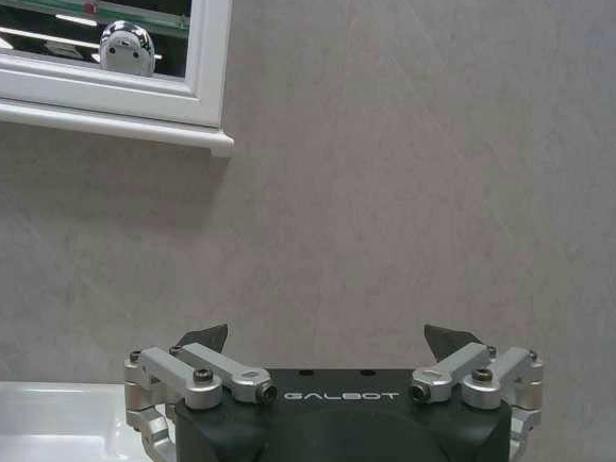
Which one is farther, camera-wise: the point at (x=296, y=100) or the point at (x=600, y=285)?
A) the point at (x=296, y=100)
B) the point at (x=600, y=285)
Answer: B
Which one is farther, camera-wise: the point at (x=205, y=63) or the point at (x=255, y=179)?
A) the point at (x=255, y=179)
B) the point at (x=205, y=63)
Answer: A
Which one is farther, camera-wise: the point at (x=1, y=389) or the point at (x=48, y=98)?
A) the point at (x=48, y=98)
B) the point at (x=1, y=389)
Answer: B
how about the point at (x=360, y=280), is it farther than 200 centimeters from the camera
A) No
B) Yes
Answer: A
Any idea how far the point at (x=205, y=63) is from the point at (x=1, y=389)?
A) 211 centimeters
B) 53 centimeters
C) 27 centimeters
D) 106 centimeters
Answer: B
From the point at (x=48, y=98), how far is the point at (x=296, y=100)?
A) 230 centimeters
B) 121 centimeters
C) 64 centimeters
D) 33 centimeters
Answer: D
